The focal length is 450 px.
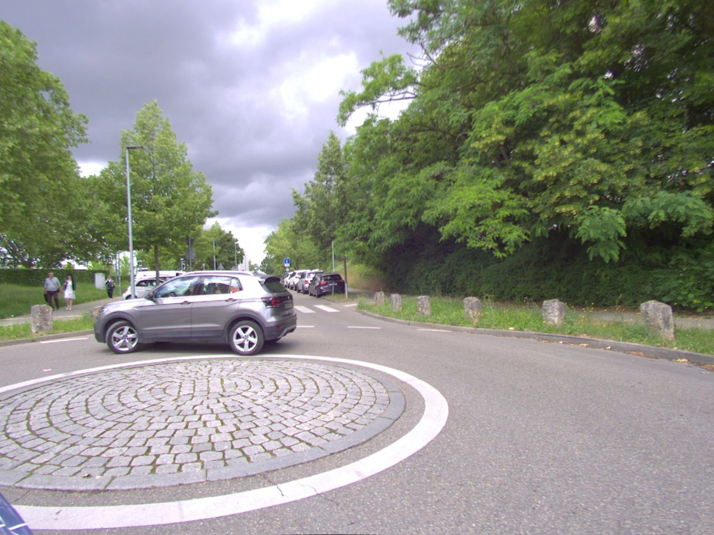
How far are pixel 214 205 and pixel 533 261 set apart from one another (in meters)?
14.3

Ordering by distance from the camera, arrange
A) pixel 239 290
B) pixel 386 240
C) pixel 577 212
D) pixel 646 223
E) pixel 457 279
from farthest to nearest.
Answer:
pixel 386 240
pixel 457 279
pixel 646 223
pixel 577 212
pixel 239 290

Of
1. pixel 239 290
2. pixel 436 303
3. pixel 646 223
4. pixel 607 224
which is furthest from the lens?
pixel 436 303

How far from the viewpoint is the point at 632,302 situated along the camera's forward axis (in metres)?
12.3

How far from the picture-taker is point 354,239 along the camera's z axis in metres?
22.3

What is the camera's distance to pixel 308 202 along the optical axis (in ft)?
77.4

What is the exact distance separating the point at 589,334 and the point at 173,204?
17.5 m

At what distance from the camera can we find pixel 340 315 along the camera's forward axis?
50.6ft

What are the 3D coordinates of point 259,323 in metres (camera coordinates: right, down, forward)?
(-1.82, 1.00, 8.18)

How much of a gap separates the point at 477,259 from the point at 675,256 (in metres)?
7.70

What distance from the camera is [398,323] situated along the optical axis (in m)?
13.1

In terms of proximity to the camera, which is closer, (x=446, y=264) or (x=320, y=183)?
(x=446, y=264)

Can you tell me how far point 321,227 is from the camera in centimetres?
2344

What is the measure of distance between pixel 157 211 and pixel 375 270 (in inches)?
645

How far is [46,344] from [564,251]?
1473cm

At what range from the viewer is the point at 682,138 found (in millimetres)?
10938

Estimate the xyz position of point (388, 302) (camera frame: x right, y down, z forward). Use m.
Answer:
(1.17, 1.29, 16.90)

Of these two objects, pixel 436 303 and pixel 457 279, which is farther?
pixel 457 279

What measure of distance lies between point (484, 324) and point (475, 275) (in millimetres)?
7222

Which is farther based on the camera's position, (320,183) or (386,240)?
(320,183)

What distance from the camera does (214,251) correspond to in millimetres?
36794

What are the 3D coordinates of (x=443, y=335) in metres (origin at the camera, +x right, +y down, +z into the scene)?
(1.95, 1.49, 10.23)

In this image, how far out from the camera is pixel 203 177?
2138 cm
